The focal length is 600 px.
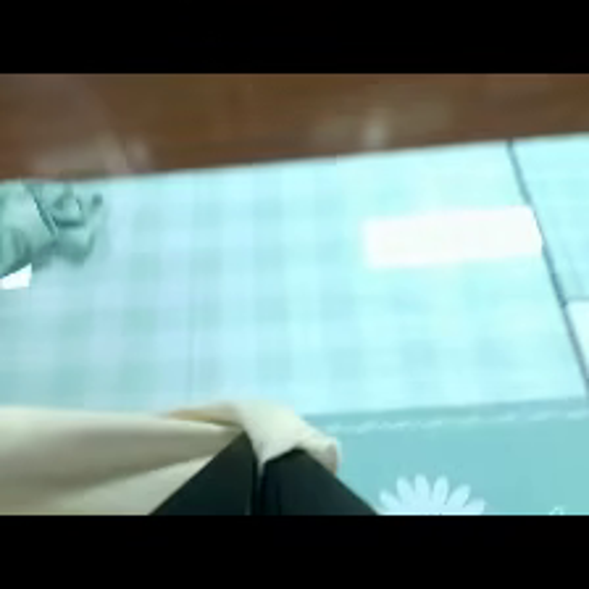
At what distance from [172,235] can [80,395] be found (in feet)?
0.756

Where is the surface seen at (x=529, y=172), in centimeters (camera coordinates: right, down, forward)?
(33.9, -19.2, 74.7)

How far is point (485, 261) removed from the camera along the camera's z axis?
69.5 centimetres

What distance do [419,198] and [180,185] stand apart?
30.9 cm

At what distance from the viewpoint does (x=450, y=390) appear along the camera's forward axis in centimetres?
62.6

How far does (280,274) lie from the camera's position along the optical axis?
716 mm

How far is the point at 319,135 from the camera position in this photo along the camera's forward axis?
81.0 centimetres

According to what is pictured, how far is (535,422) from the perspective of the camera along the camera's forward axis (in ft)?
1.973

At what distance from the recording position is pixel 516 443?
1.944ft

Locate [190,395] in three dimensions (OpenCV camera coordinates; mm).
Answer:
(-71, 75, 656)

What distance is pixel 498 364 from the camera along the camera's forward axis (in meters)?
0.634

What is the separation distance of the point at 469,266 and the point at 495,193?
4.52 inches

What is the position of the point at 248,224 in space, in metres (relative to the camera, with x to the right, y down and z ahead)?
(-0.009, -0.129, 0.756)

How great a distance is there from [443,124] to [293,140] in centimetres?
19.8

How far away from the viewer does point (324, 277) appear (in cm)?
70.8

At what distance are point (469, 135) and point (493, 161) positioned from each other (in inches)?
2.04

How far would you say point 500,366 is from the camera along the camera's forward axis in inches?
24.90

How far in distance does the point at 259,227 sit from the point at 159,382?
0.764ft
